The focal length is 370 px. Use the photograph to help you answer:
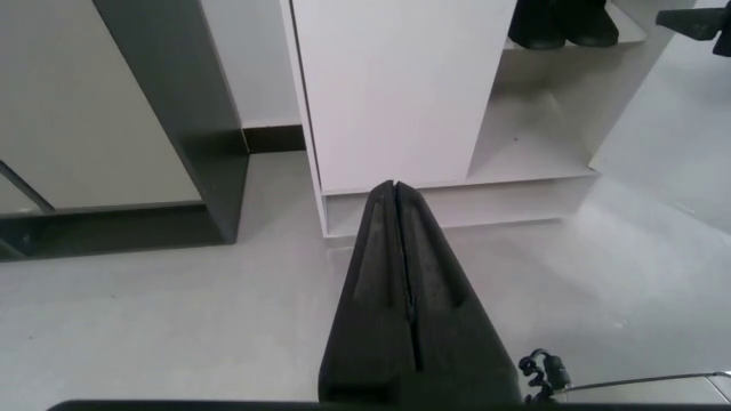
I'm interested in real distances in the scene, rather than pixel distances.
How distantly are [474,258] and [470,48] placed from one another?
39.0 centimetres

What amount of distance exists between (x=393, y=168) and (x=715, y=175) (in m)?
0.44

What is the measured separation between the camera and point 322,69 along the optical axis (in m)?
0.44

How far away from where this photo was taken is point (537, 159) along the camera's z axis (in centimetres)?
65.0

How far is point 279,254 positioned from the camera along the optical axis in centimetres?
70.0

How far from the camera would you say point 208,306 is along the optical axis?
2.113ft

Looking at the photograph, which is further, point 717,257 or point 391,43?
point 717,257

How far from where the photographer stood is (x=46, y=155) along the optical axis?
19.81 inches

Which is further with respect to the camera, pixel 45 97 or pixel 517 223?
pixel 517 223

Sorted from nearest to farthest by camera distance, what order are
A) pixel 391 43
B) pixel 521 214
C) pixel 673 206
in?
pixel 391 43
pixel 673 206
pixel 521 214

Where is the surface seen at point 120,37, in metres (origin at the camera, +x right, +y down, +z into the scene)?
(-0.252, -0.181, 0.389)

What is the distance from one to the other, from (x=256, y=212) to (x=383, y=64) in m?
0.43

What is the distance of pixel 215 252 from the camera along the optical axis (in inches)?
27.64

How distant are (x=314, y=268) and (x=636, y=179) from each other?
0.55 m

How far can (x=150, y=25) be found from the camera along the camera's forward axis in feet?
1.47

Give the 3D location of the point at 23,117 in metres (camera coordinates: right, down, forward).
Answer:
(-0.411, -0.114, 0.455)

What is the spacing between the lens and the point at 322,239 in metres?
0.72

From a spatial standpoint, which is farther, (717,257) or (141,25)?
(717,257)

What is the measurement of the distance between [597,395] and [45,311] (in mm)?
903

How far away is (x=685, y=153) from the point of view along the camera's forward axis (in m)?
0.51

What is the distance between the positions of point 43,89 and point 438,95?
0.47 meters

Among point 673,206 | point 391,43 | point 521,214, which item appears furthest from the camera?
point 521,214

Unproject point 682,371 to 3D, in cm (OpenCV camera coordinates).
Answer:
(50.8, 25.5, 58.8)
